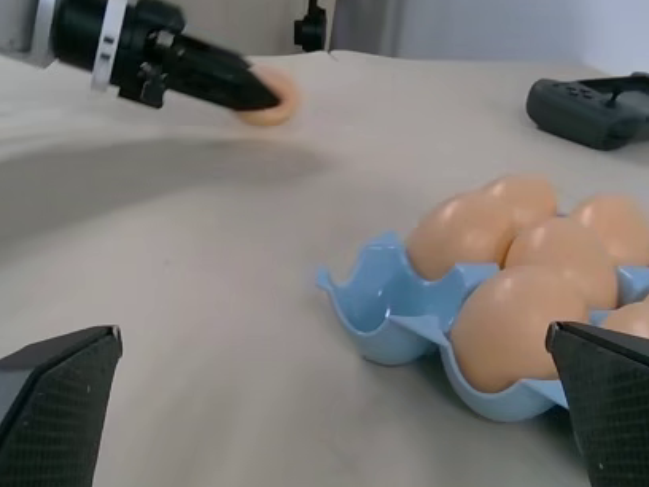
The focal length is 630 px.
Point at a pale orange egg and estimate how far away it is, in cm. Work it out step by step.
Location: (468, 231)
Endpoints: (406, 248), (510, 221)
Span in pixels = sqrt((510 - 406)^2 + (248 - 221)^2) = 107 px
True span: about 4.5 cm
Distance from the camera = focal length * true span / span in pixels = 630 * 4.5 / 107 = 26.5 cm
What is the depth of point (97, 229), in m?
0.332
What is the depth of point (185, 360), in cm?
24.1
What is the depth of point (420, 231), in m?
0.262
